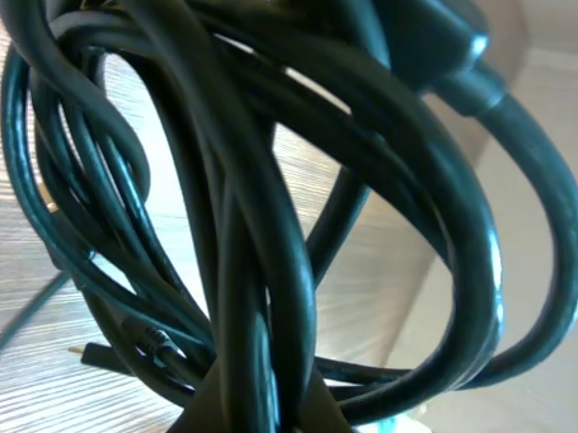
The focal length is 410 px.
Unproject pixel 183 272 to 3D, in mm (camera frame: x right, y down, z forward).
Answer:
(-84, 44, 321)

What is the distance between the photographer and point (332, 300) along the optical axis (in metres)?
0.56

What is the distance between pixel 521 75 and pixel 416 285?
0.46 metres

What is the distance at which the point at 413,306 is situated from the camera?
0.91 m

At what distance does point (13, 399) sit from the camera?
0.806 feet

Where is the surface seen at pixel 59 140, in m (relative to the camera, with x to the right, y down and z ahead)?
(-0.061, -0.020, 0.105)

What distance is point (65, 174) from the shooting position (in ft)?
0.35

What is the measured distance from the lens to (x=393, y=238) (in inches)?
25.40

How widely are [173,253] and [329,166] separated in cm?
18.9

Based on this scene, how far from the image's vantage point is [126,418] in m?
0.34

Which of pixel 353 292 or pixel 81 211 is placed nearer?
pixel 81 211

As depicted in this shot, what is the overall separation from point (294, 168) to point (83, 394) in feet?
0.81

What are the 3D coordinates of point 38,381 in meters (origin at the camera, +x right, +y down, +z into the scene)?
(-0.161, 0.106, 0.254)

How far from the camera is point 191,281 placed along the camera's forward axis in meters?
0.33

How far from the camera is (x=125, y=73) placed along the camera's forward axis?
220 mm

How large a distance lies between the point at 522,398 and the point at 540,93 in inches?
22.58

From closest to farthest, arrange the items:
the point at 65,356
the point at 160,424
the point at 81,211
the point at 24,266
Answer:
the point at 81,211
the point at 24,266
the point at 65,356
the point at 160,424

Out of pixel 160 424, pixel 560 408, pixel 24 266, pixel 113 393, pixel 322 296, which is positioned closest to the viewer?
pixel 24 266

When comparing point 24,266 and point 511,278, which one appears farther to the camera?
point 511,278

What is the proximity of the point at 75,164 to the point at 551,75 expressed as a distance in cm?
90.4

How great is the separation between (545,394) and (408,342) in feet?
0.84

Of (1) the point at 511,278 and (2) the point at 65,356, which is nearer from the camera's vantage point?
(2) the point at 65,356

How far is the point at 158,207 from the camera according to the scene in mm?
275
